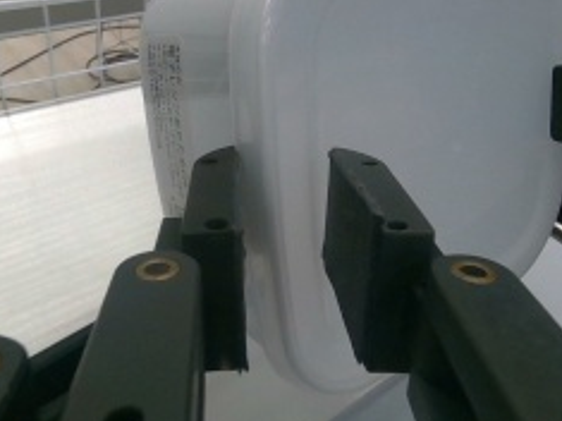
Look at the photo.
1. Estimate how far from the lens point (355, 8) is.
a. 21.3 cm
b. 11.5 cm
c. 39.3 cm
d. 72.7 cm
b.
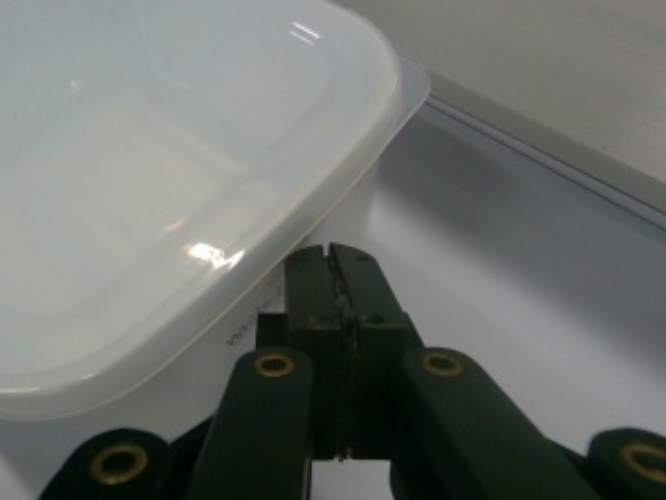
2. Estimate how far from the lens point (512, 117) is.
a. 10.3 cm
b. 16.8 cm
b.
